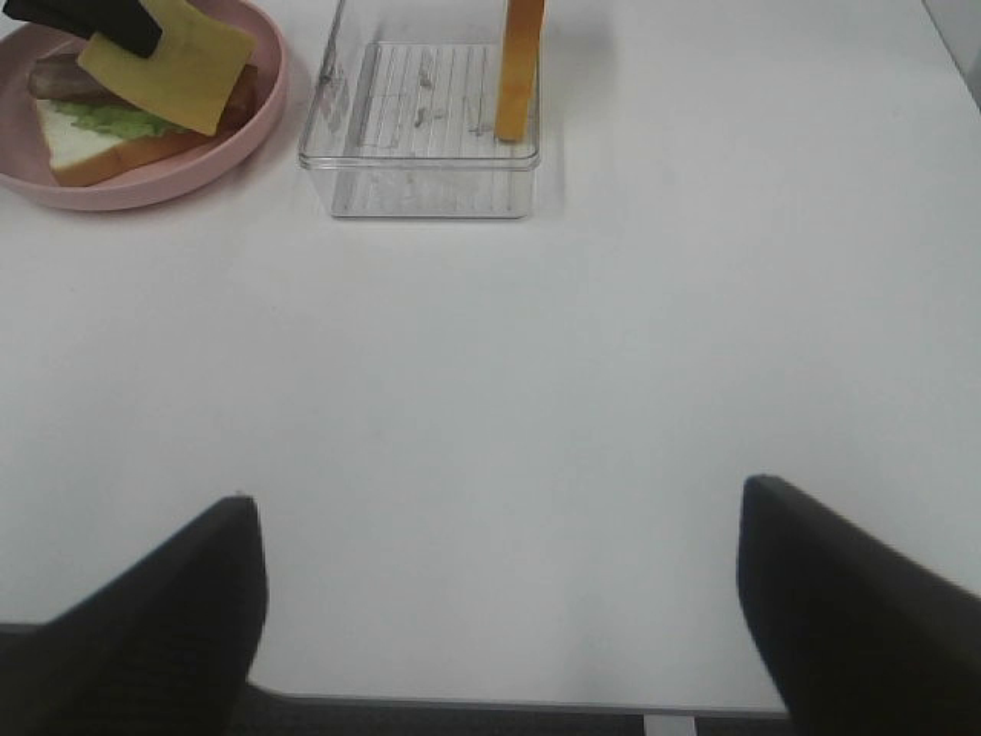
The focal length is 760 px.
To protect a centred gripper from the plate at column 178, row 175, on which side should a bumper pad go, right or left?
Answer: left
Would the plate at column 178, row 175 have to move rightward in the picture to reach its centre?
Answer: yes
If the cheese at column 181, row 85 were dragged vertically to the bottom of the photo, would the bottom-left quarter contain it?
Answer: yes
